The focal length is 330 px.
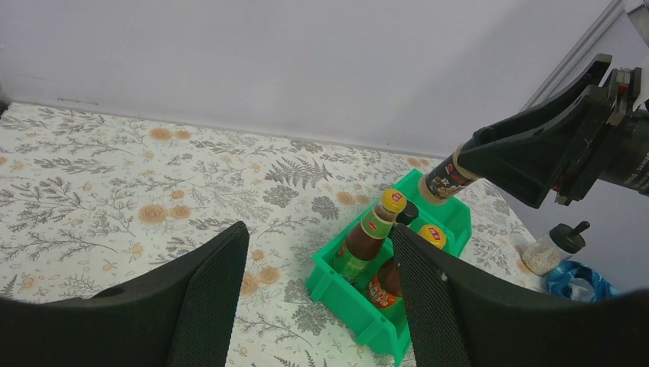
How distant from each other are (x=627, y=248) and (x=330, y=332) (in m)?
0.700

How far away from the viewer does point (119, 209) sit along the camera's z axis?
0.493 m

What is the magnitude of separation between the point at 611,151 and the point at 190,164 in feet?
1.940

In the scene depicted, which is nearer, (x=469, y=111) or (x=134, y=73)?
(x=134, y=73)

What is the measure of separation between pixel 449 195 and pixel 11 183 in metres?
0.595

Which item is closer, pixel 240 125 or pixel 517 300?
pixel 517 300

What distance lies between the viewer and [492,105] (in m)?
0.883

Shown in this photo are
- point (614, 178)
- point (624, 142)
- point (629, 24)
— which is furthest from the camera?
point (629, 24)

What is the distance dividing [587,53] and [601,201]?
14.38 inches

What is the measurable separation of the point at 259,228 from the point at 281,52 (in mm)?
346

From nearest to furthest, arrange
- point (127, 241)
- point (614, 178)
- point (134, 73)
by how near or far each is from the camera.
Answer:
point (614, 178) < point (127, 241) < point (134, 73)

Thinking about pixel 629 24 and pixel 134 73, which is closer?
pixel 134 73

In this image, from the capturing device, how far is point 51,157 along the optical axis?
518mm

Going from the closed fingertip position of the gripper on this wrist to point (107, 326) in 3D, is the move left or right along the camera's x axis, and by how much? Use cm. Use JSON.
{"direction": "left", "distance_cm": 3.3}

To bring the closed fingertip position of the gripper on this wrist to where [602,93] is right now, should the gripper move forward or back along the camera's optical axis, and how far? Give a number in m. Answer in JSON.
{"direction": "forward", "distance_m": 0.061}

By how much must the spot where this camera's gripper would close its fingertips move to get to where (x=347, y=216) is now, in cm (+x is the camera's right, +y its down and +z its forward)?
(4.3, 4.0, 50.0)

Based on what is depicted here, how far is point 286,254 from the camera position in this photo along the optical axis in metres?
0.539

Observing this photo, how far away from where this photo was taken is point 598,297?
2.177 feet

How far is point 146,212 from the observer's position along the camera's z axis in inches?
19.94

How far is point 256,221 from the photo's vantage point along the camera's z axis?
565mm

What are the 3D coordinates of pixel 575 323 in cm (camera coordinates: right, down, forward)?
(3.5, 1.9, 4.6)

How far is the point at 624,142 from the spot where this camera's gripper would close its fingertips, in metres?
0.215

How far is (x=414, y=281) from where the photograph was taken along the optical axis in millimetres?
115

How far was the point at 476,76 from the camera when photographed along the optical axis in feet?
2.629

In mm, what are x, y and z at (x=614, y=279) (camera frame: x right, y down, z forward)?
(645, 207, 727)

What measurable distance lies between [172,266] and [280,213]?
50.5cm

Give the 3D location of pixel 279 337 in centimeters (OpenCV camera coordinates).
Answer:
(-6.2, 20.3, 44.0)
